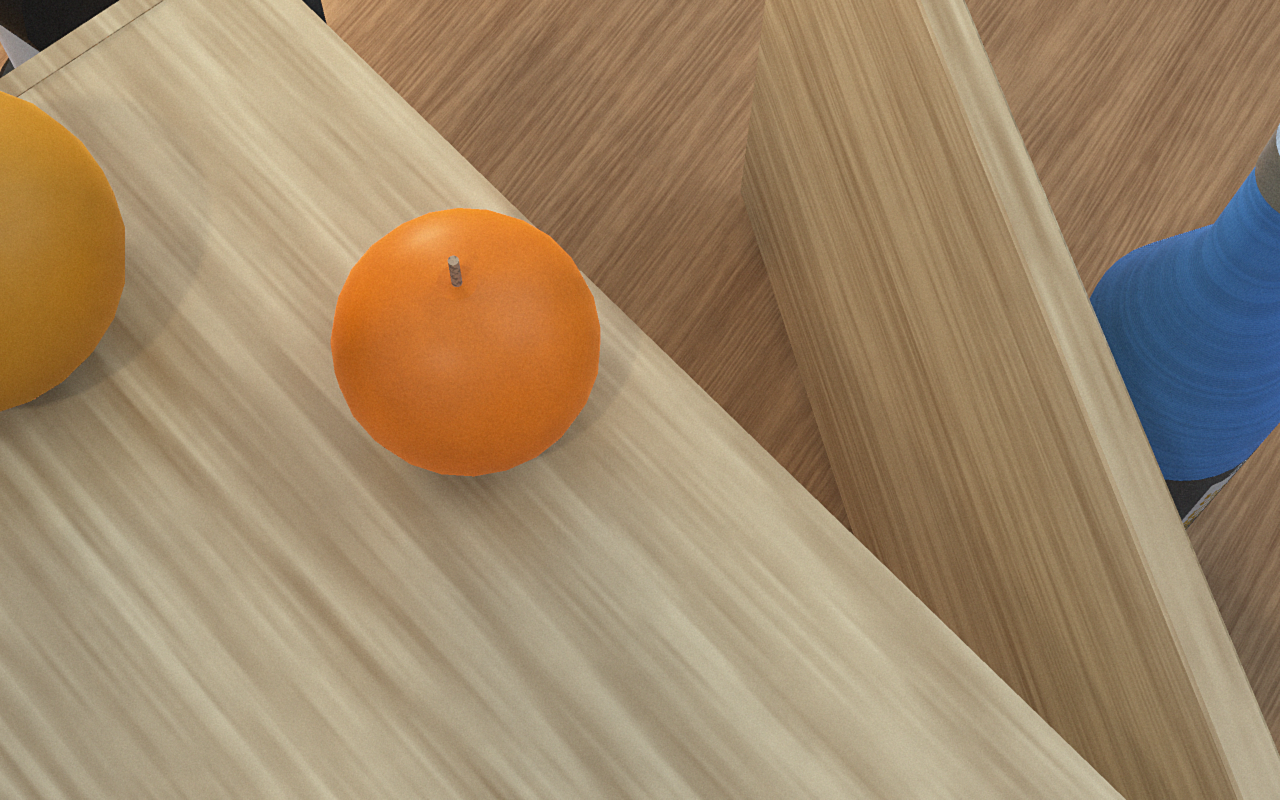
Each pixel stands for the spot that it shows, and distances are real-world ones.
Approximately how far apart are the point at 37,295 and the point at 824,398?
0.406 metres

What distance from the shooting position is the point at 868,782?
40.2 centimetres

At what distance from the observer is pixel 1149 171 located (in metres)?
0.820

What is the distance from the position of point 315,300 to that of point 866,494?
30.9cm

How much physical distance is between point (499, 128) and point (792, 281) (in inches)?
6.98

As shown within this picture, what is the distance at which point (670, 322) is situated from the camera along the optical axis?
2.563 ft

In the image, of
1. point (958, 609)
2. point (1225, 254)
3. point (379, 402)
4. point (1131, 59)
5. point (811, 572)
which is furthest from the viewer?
point (1131, 59)

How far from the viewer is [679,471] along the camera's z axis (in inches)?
17.13

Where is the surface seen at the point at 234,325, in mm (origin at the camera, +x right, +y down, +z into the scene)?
(-108, -20, 451)

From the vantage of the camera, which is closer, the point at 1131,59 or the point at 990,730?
the point at 990,730

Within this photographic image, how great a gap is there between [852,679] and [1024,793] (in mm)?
48

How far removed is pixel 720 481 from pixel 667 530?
1.9 centimetres

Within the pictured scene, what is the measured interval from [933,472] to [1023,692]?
8.5cm

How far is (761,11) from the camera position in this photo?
2.811 feet

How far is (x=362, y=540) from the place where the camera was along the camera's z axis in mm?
426

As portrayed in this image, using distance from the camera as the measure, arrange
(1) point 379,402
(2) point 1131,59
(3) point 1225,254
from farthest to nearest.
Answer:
1. (2) point 1131,59
2. (3) point 1225,254
3. (1) point 379,402

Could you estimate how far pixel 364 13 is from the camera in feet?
2.796

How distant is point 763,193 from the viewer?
0.760m

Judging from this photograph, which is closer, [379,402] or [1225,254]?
[379,402]

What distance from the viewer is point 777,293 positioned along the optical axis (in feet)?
2.553

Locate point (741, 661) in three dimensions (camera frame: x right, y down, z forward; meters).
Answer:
(0.025, 0.064, 0.414)

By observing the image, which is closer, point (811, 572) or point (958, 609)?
point (811, 572)

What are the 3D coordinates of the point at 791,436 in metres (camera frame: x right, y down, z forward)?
(0.068, 0.016, 0.758)
